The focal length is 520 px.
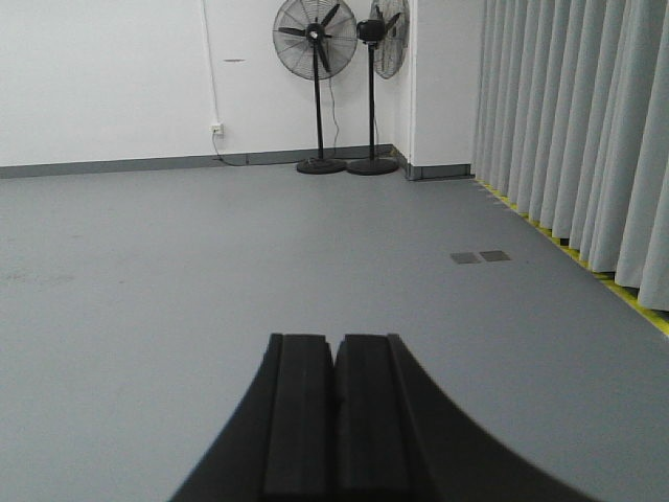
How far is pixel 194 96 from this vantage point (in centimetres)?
391.5

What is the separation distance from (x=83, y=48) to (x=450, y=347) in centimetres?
345.3

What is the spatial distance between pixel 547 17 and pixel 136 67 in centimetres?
284.1

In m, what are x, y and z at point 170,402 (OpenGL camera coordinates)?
(-0.476, -0.484, -1.520)

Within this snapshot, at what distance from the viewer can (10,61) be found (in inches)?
147.98

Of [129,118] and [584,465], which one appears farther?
[129,118]

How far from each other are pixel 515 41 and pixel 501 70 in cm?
21.9

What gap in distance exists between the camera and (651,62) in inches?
67.10

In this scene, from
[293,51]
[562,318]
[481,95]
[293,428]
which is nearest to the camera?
[293,428]

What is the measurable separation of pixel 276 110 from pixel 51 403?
112.79 inches

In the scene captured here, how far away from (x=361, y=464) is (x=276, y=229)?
2.696 meters

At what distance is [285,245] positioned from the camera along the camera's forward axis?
8.421 feet

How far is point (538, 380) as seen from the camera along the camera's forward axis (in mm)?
1535

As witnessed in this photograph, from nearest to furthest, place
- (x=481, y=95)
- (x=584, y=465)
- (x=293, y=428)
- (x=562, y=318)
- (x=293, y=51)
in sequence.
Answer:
1. (x=293, y=428)
2. (x=584, y=465)
3. (x=562, y=318)
4. (x=481, y=95)
5. (x=293, y=51)

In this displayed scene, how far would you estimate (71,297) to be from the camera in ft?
7.074

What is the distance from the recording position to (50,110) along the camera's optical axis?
153.42 inches

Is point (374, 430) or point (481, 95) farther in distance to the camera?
point (481, 95)

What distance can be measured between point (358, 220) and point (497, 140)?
2.986 feet

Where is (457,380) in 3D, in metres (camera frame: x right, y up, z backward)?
(0.366, -0.430, -1.554)

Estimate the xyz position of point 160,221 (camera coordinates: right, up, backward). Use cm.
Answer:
(-99.7, 8.5, -297.7)

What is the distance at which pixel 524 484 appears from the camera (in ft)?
0.266

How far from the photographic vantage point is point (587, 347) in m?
1.669

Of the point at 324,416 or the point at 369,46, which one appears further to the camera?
the point at 369,46
